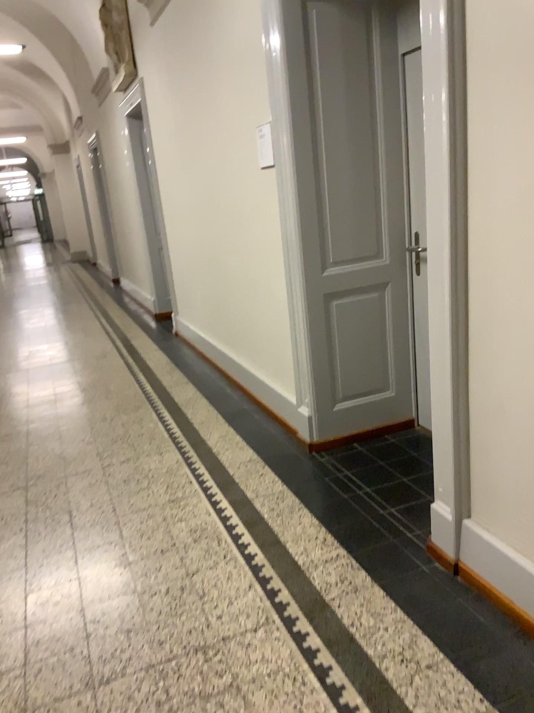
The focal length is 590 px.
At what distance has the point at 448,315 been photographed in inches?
76.7

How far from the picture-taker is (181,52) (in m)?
4.43

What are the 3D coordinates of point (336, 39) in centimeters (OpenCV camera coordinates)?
(34, -146, 281)

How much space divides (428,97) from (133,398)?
129 inches

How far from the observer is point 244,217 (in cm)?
370

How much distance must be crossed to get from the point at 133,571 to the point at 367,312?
5.71ft

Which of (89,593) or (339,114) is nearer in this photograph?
(89,593)

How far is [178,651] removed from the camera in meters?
1.91

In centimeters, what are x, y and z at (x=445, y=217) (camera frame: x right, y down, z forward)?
(56, -41, 184)

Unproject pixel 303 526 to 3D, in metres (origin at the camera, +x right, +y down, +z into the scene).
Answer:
(0.16, 0.76, 2.55)

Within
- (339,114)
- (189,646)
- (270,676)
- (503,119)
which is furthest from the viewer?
(339,114)

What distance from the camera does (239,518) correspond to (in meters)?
2.66

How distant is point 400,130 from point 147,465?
2.23 metres

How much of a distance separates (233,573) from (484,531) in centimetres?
94

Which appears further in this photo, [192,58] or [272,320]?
[192,58]

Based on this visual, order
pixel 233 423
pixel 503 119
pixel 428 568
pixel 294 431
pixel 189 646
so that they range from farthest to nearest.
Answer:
pixel 233 423 > pixel 294 431 > pixel 428 568 > pixel 189 646 > pixel 503 119

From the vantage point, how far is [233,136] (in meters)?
3.61

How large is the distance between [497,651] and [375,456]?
4.61 ft

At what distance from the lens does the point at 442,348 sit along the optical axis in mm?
1995

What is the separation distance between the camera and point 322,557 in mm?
2324

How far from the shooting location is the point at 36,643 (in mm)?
2027

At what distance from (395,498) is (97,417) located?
2287 millimetres
